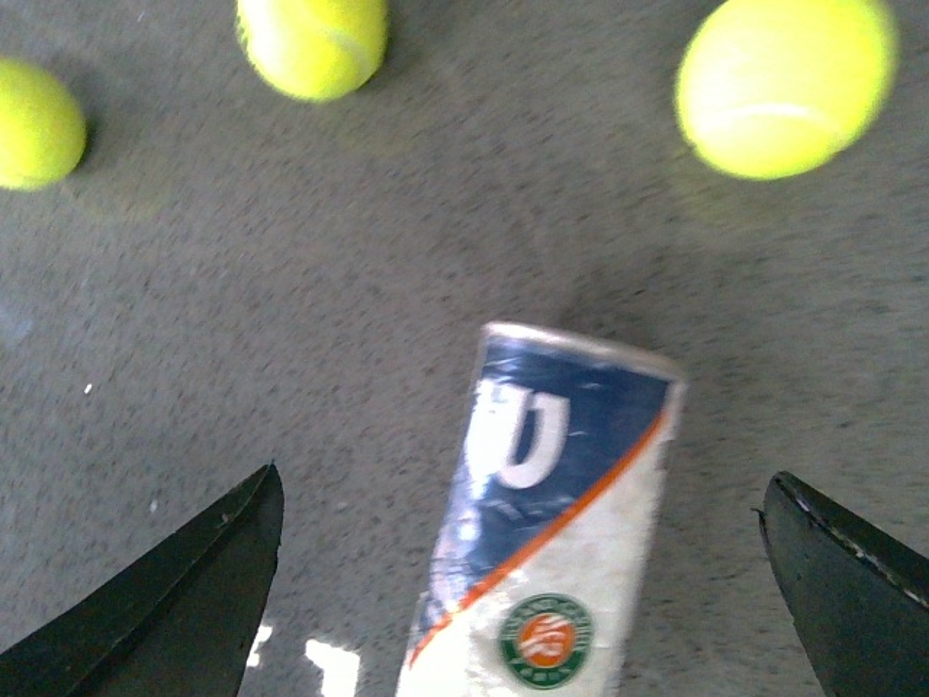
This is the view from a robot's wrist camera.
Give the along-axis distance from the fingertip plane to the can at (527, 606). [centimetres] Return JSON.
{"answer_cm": 3.4}
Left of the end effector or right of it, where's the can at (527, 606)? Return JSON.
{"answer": "right"}
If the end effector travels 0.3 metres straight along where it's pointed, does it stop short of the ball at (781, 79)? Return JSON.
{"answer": false}
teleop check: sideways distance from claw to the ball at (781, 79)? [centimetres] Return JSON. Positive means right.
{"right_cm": 9.3}
